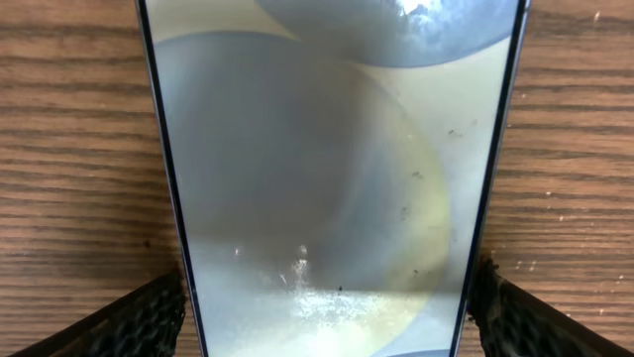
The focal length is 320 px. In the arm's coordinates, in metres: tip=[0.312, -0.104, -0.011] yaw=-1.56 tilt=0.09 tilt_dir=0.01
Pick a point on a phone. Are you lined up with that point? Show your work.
Phone: at (331, 99)
Where the gripper would land: (314, 293)
Error right in the image ≈ 0.004 m
Error up in the image ≈ 0.056 m
Image right, in the arm's axes = (cos(yaw), sin(yaw)) = (cos(-1.56), sin(-1.56)) = (0.011, -1.000)
Image up, in the arm's axes = (-sin(yaw), cos(yaw)) = (1.000, 0.011)
Move = error right × image right + error up × image up = 0.004 × (0.011, -1.000) + 0.056 × (1.000, 0.011) = (0.056, -0.003) m
Target = tip + move = (0.312, -0.104) + (0.056, -0.003) = (0.368, -0.107) m
Length of the move = √(0.056² + (-0.003)²) = 0.056 m
Lined up (within 0.02 m)? 0.056 ≥ 0.02, so no
